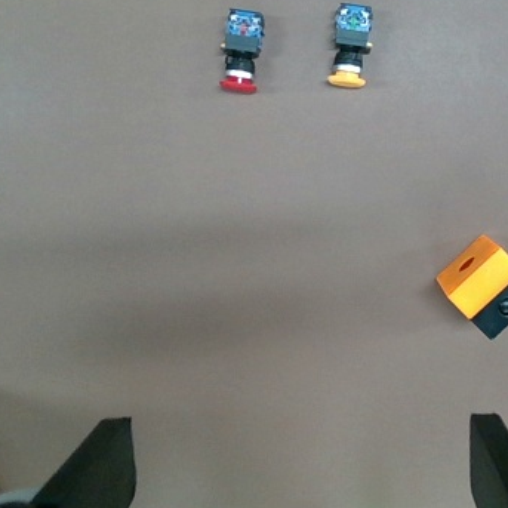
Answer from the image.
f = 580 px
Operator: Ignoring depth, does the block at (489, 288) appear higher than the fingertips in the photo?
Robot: Yes
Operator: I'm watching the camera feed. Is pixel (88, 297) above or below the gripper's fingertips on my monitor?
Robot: Above
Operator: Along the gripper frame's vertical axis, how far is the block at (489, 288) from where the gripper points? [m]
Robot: Down by 0.06m
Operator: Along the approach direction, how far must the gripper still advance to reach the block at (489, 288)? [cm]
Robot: Approximately 39cm
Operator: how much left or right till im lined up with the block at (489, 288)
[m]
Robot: Right by 0.16m
